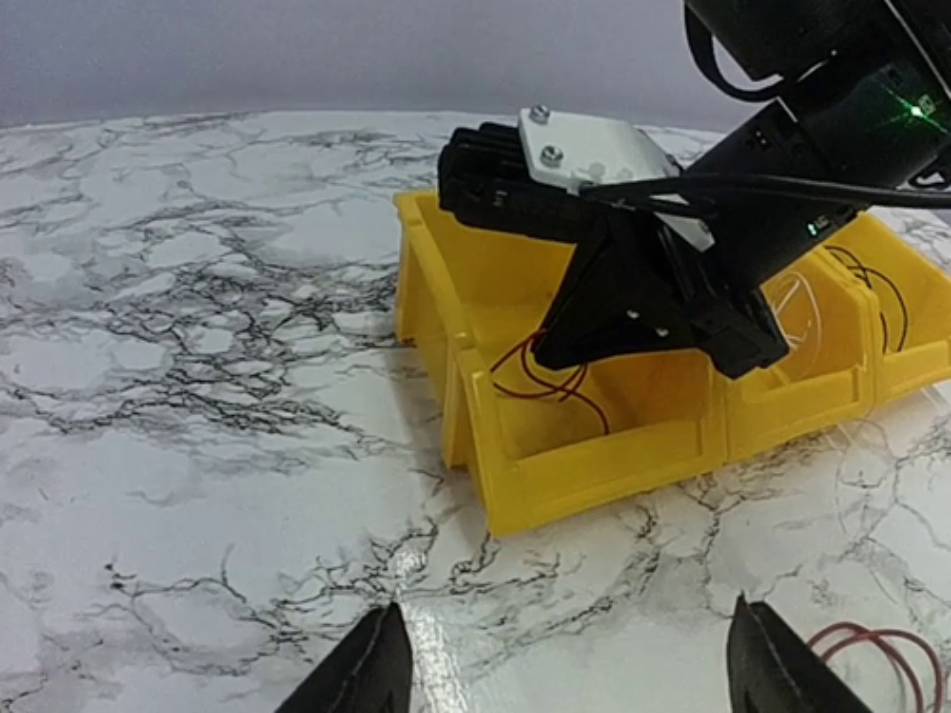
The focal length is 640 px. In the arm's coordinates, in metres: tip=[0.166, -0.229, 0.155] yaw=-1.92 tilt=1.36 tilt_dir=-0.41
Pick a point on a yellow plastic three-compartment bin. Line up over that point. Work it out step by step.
Yellow plastic three-compartment bin: at (478, 288)
Where the gripper would land: below the picture
Offset right in the picture: about -0.022 m
Offset up in the picture: about 0.269 m
Picture right, in the arm's axes = (cos(yaw), sin(yaw)) = (cos(-1.92), sin(-1.92)) = (-0.342, -0.940)
Picture up, in the arm's axes = (-sin(yaw), cos(yaw)) = (0.940, -0.342)
Move = offset right * picture right + offset up * picture up = -0.022 * (-0.342, -0.940) + 0.269 * (0.940, -0.342) = (0.260, -0.071) m
Target = tip + move = (0.166, -0.229) + (0.260, -0.071) = (0.426, -0.300) m
Length of the move = sqrt(0.260^2 + (-0.071)^2) = 0.270 m
Lined up already (within 0.02 m)? 0.270 >= 0.02, so no
